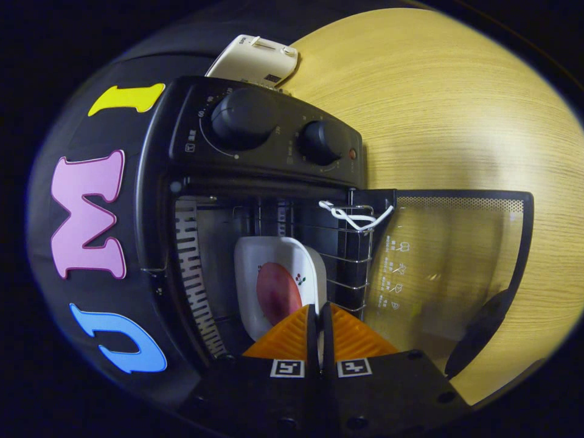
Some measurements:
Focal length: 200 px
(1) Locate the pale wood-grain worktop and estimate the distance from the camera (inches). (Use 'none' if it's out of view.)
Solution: x=449, y=121, 4.6 in
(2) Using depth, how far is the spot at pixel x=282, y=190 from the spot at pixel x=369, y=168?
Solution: 4.4 in
